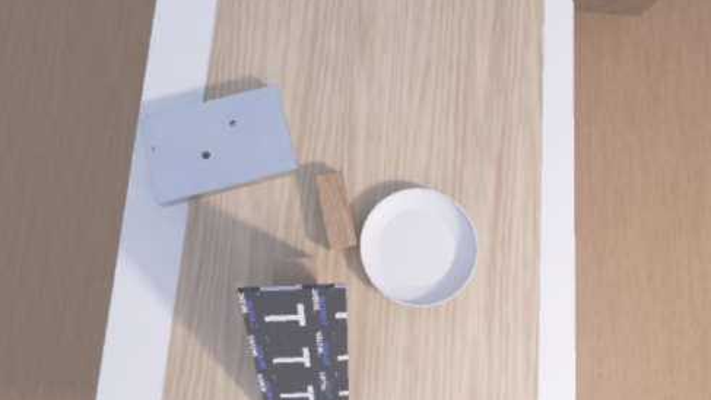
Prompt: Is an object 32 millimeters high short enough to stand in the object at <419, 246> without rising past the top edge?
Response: No.

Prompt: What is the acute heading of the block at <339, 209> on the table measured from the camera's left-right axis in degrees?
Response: 79°.

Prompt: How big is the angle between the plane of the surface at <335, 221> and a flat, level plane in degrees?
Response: 0°.

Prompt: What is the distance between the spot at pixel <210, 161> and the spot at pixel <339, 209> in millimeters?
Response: 163 millimeters.

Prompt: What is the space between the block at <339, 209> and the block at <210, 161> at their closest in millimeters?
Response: 20 millimeters.

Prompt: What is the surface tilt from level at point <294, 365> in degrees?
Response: 45°.

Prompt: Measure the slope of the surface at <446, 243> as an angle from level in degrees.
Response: 0°.

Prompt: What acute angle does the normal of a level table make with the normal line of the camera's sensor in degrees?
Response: 10°.

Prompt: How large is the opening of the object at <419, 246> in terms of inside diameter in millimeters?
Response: 135 millimeters.

